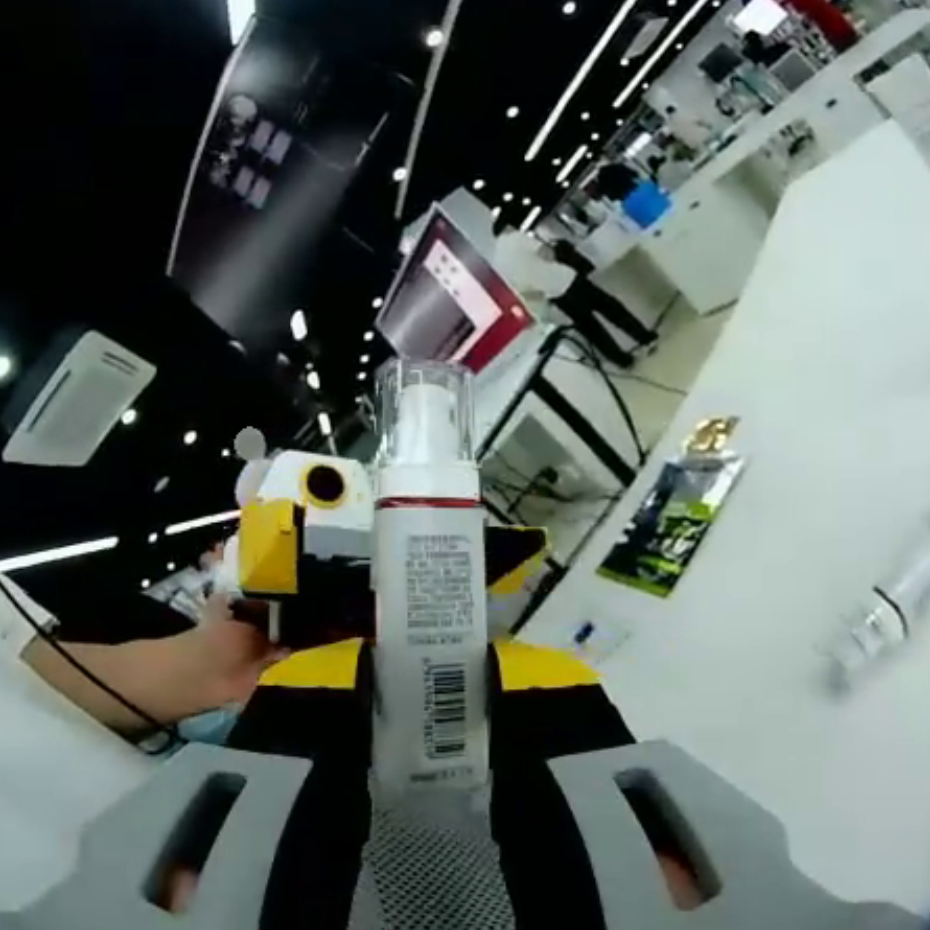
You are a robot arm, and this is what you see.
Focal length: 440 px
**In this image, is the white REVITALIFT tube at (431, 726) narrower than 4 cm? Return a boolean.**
true

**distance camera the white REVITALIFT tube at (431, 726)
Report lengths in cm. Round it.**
9

